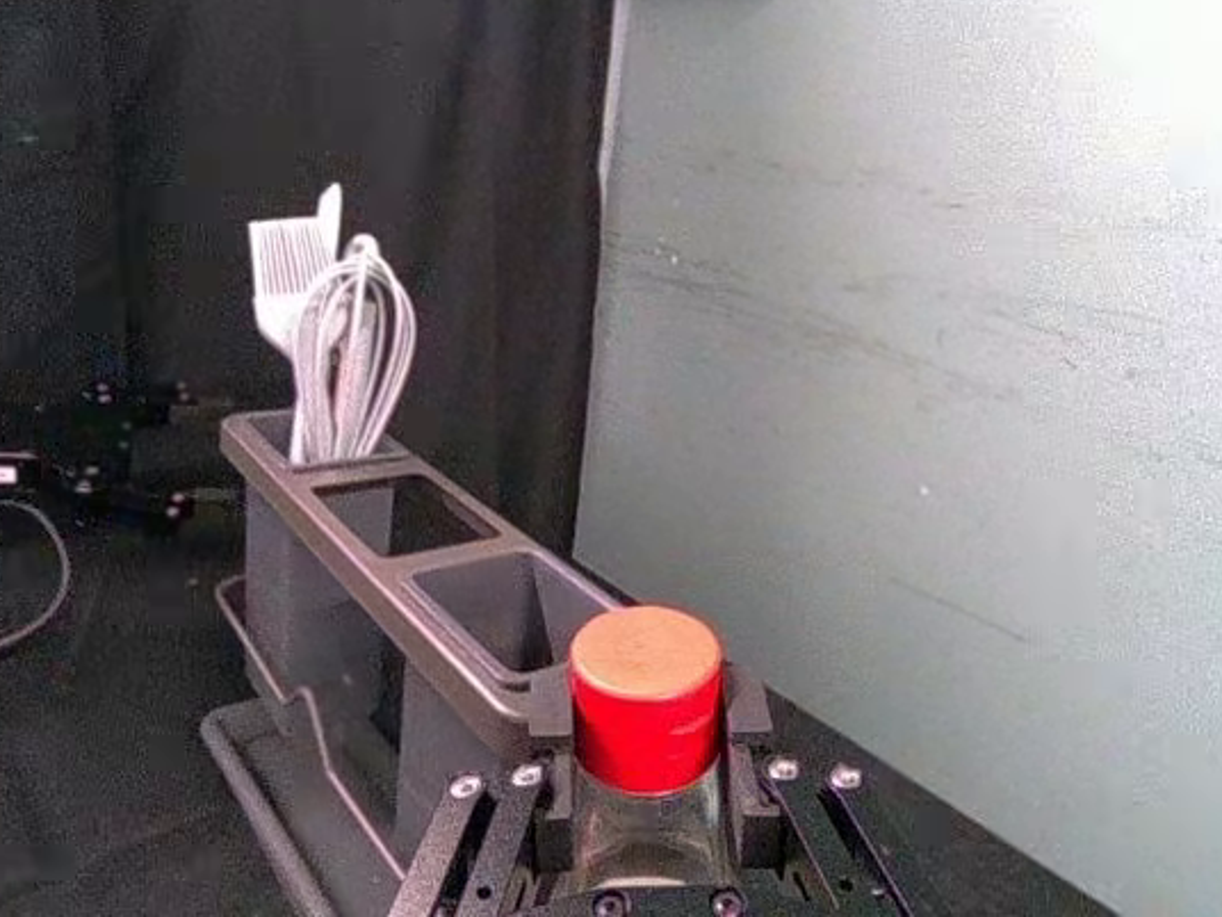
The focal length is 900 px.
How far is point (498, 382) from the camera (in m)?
1.054
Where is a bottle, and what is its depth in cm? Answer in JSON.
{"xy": [648, 699], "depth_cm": 13.6}
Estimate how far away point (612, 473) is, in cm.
104.9
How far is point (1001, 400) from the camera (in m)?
0.696
